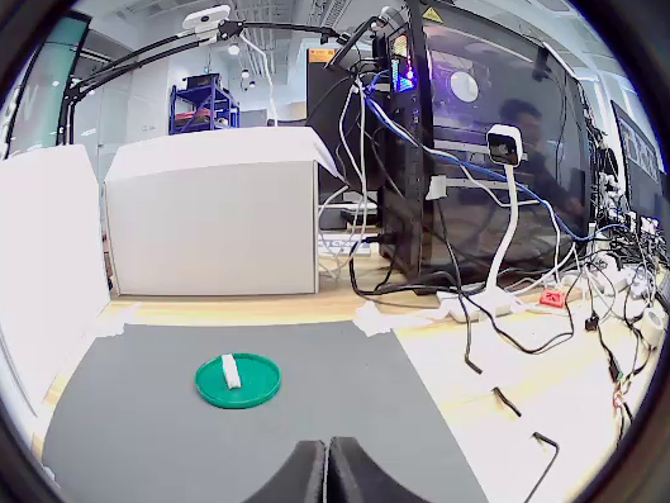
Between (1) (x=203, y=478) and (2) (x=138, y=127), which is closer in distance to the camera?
(1) (x=203, y=478)

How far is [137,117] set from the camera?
379.1cm

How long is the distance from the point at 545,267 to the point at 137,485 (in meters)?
0.69

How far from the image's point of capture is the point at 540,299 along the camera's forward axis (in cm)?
45.5

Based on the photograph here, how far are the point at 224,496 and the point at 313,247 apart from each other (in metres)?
0.38

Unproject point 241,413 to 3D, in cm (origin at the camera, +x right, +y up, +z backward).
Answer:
(-7.9, -14.0, -27.0)

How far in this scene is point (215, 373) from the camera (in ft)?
1.05

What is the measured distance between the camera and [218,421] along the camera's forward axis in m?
0.26

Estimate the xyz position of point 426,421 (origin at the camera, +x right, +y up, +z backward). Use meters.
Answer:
(0.078, -0.142, -0.258)

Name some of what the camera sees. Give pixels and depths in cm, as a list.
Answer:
- tall computer rack [471,153]: 47.0 cm

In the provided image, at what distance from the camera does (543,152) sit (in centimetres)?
48.3

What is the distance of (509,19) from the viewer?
88.85 inches

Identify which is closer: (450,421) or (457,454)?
(457,454)

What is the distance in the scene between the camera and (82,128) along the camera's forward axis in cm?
269.8

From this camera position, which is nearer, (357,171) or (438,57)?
(438,57)

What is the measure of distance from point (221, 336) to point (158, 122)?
451.2 centimetres

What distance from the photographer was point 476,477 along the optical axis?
17.8 centimetres

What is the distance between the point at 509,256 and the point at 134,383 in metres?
0.57
